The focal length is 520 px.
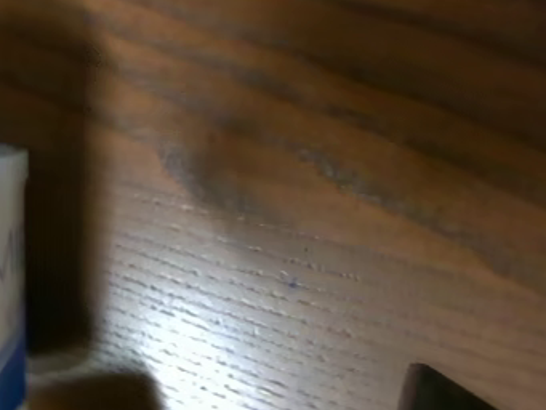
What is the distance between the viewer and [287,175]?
5.98 inches

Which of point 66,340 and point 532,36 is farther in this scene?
point 66,340

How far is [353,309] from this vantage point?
155 mm

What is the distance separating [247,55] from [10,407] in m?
0.12

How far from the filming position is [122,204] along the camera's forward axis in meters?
0.16

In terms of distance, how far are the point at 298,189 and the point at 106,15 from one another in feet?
0.25

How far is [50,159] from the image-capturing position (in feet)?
0.52

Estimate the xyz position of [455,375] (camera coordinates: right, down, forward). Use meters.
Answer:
(0.050, 0.048, 0.154)

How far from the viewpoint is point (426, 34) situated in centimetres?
14.4

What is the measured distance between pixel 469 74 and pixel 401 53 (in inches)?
0.70

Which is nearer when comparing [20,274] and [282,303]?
[20,274]

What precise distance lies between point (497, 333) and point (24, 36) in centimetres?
16.3

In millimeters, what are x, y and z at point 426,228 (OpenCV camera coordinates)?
(41, 6, 150)

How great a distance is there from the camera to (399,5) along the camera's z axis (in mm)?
144

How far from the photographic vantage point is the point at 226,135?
0.15 meters

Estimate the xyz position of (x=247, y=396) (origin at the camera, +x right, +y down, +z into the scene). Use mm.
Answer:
(-8, 60, 161)

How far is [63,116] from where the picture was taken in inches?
6.13

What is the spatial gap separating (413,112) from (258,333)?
7.6 centimetres

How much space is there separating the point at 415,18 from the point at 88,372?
145 millimetres

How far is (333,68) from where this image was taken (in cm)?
14.7
